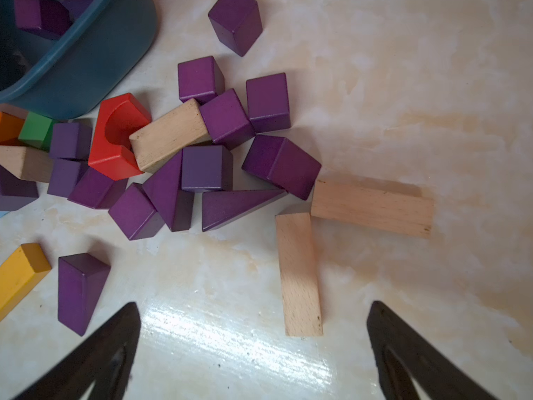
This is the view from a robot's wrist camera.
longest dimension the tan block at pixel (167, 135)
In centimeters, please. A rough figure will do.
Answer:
6 centimeters
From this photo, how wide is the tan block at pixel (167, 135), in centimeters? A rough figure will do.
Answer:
3 centimeters
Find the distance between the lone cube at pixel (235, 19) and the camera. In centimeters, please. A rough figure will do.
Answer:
18 centimeters
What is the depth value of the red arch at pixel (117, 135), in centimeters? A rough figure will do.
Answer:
19 centimeters
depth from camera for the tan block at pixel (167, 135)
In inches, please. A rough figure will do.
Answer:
7 inches
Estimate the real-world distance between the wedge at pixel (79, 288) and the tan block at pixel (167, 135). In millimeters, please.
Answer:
133 millimeters
